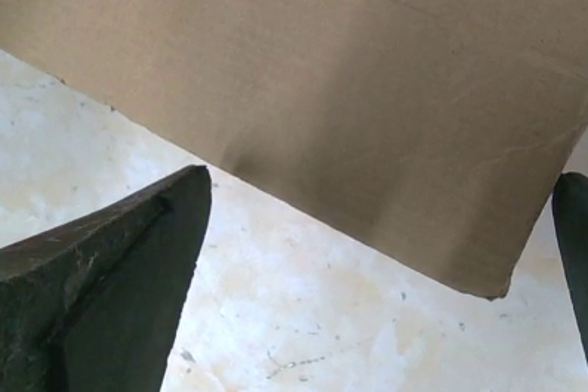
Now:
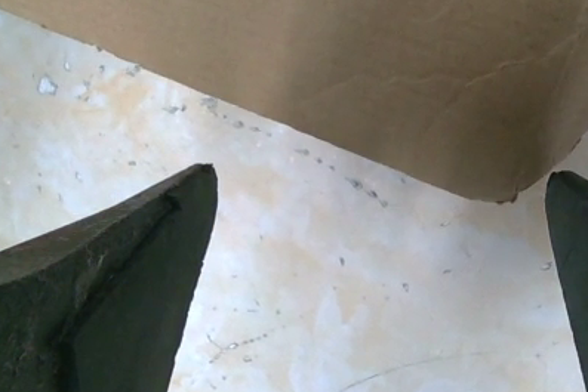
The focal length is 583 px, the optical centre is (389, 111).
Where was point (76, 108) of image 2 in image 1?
hidden
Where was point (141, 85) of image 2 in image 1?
hidden
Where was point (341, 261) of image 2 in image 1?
[402, 295]
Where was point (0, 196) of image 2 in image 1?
[89, 202]
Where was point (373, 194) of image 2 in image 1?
hidden
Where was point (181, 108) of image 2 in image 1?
hidden
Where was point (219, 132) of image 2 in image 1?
hidden
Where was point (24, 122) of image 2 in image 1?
[119, 138]
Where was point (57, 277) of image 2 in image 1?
on the gripper
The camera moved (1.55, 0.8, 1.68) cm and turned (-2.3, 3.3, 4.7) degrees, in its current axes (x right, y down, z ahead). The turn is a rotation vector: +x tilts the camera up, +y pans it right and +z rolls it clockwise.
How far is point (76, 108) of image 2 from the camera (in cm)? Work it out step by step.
In image 1: hidden, so can't triangulate
Depth by eye ≈ 23.1 cm
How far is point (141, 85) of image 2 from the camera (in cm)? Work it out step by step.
In image 1: hidden, so can't triangulate
Depth by eye ≈ 22.1 cm
